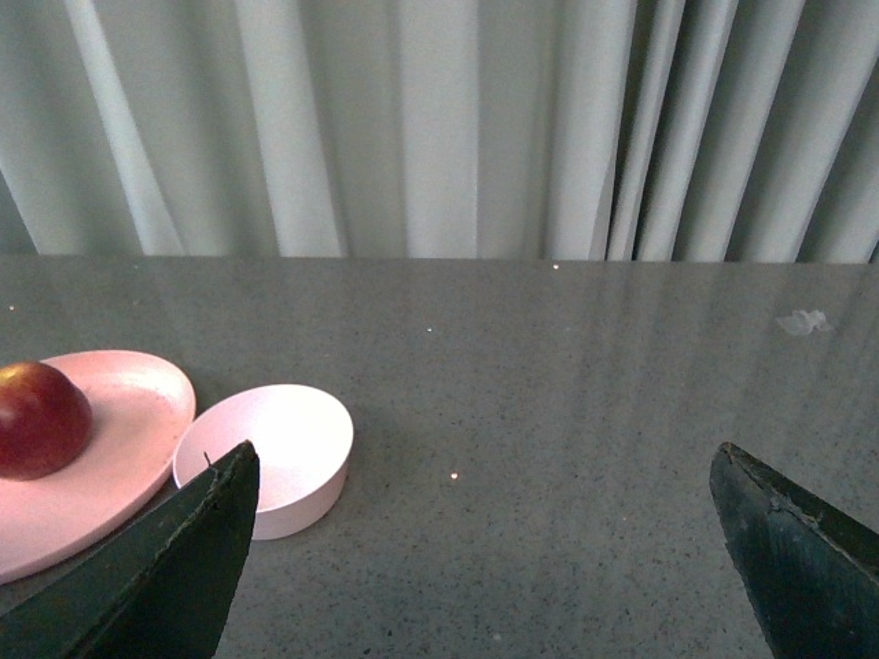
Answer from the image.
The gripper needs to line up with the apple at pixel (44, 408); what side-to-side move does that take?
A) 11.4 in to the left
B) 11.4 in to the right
A) 11.4 in to the left

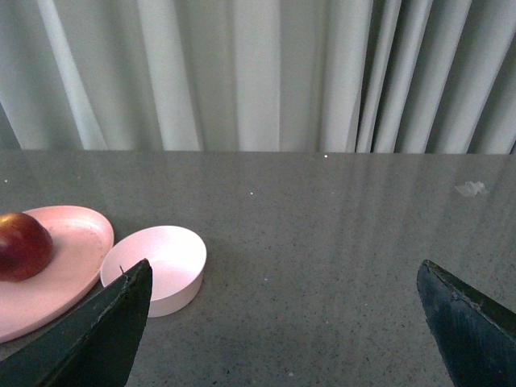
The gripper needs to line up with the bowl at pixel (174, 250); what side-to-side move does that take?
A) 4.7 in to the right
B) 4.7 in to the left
B) 4.7 in to the left

